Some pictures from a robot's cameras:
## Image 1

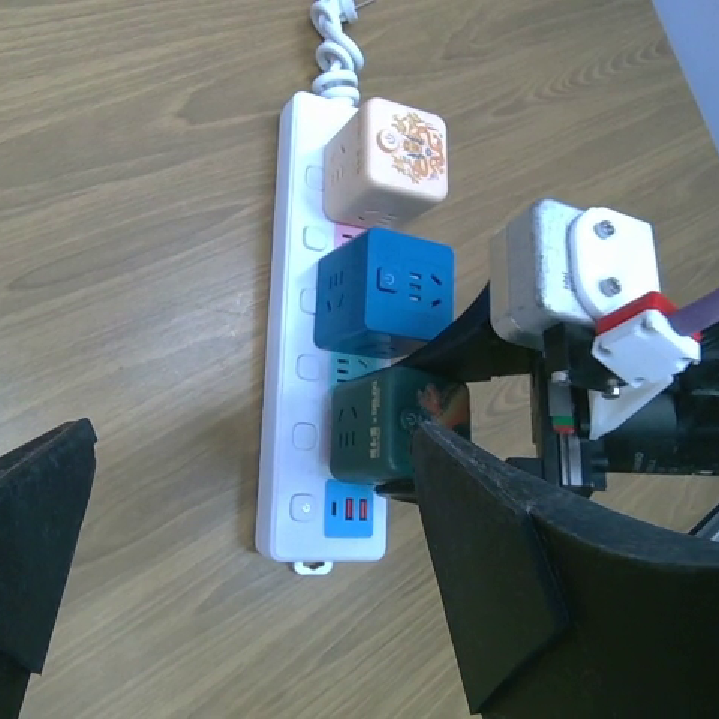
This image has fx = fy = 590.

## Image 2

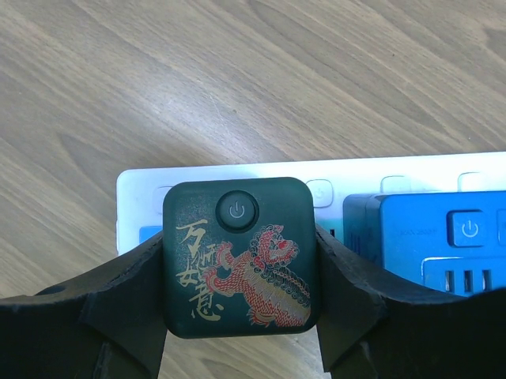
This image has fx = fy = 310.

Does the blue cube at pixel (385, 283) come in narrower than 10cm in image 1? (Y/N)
Y

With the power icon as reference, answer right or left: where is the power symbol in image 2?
left

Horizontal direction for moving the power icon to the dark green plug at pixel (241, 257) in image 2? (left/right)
left

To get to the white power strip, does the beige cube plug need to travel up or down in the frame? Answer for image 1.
down

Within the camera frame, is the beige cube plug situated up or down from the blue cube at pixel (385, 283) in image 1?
up

